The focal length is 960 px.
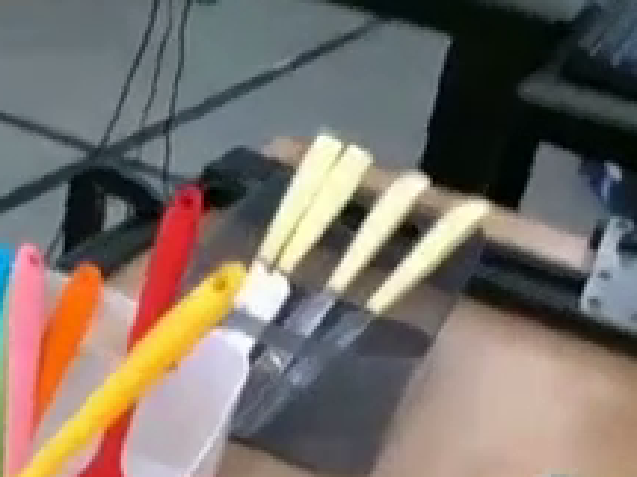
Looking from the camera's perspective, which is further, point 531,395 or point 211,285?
point 531,395

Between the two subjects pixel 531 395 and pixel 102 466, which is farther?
pixel 531 395

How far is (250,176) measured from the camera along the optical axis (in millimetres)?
747

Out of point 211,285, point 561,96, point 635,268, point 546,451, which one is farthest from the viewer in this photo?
point 561,96

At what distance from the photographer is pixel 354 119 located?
3494 mm

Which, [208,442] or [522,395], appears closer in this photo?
[208,442]

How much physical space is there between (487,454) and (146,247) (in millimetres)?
265

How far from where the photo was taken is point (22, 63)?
3.53 metres

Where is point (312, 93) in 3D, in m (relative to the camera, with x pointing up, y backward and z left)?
(0.530, -3.665, 0.029)

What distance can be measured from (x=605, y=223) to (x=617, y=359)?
0.18 metres

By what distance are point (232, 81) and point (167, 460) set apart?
3.29 m

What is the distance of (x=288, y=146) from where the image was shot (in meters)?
0.89

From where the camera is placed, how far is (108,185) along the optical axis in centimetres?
67.3

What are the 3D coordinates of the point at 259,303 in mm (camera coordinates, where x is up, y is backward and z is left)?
(-38, -544, 34)

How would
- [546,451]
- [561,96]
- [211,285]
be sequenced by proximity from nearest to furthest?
1. [211,285]
2. [546,451]
3. [561,96]

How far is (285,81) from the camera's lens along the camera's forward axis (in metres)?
3.74

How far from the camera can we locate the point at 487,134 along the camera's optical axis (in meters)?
1.02

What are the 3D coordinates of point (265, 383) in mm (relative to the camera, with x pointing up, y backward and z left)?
(-73, -471, 27)

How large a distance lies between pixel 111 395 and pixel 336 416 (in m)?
0.15

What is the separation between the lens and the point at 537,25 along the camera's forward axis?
3.121ft

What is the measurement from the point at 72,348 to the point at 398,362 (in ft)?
0.49

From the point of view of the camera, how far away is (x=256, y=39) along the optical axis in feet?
13.16

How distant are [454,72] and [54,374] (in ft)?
2.26
